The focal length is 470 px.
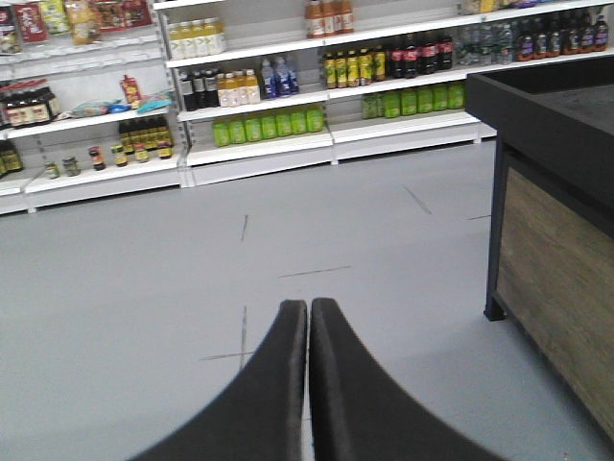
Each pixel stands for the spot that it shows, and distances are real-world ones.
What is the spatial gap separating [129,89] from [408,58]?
5.570 feet

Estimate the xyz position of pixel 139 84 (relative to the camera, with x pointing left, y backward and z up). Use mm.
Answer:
(1046, -3022, 825)

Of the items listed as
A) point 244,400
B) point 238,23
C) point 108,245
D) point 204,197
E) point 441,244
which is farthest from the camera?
point 238,23

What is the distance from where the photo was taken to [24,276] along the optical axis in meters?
2.142

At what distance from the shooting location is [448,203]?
225.2 cm

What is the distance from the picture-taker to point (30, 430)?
1320 millimetres

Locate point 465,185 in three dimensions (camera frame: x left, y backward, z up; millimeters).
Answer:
(-807, -2402, 150)

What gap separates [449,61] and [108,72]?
6.877 ft

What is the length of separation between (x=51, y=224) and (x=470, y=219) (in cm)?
219.1

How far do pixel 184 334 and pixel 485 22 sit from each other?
2.475 meters

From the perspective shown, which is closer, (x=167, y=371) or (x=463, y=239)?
(x=167, y=371)

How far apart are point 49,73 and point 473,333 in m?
2.818

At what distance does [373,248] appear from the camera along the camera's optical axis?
77.20 inches

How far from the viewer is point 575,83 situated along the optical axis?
1.250 meters

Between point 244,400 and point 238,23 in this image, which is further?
point 238,23

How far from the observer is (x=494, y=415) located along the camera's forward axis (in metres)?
1.181

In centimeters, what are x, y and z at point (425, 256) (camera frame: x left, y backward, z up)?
(-46.8, -185.8, -16.1)

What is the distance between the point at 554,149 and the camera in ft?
2.941

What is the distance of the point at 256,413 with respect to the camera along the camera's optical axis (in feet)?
0.228

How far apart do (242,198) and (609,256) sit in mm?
1969

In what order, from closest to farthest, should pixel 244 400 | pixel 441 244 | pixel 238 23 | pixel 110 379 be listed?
1. pixel 244 400
2. pixel 110 379
3. pixel 441 244
4. pixel 238 23

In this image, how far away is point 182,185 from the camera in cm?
288.9
